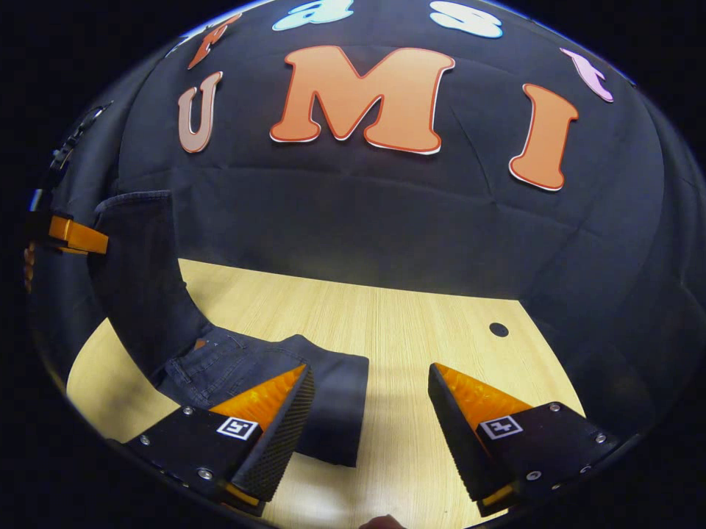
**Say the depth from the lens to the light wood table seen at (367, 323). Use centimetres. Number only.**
51.3

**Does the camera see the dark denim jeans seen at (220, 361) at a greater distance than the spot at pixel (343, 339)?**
nope

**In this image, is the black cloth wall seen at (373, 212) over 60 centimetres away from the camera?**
nope

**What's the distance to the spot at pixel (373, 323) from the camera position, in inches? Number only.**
20.2

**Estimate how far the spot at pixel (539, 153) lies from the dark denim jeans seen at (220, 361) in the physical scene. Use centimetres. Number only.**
80.1

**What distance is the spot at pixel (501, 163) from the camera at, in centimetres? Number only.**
38.9

